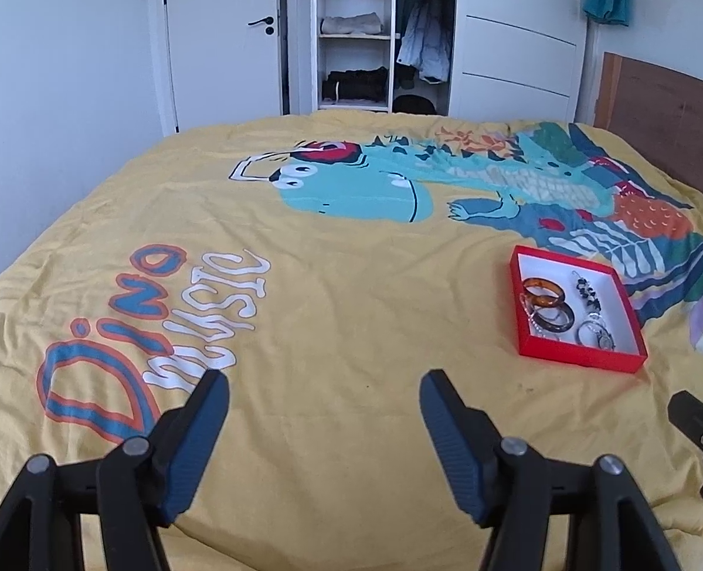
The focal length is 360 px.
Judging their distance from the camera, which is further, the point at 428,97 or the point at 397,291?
the point at 428,97

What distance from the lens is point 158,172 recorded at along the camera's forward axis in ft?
2.840

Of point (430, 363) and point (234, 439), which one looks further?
point (430, 363)

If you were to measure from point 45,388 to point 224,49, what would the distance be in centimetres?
215.9

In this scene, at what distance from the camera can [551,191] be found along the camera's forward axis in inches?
31.49

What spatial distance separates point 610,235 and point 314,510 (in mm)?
797

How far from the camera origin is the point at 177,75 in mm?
1904

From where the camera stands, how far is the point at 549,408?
0.353 m

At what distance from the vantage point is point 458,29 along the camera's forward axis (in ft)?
4.275

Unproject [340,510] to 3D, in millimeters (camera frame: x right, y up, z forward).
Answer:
(-6, -193, 267)

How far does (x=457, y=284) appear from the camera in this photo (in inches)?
20.68

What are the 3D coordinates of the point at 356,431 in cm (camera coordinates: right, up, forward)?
(0.6, -14.3, 33.5)

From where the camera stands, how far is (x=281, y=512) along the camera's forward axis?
26.0cm

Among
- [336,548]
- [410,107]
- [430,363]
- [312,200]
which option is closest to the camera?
[336,548]

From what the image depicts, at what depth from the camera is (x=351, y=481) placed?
0.956 feet

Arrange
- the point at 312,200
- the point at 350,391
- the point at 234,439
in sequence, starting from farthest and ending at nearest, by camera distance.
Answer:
the point at 312,200 → the point at 350,391 → the point at 234,439

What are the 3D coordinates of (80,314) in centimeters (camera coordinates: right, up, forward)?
(-40.0, -4.5, 42.2)

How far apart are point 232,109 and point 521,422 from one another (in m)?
2.288

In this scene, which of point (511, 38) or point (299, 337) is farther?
point (511, 38)

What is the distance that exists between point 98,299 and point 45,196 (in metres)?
1.292

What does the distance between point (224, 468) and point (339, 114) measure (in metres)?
1.228

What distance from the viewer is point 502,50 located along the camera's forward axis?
4.428 feet

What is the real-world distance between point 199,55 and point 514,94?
1867 mm
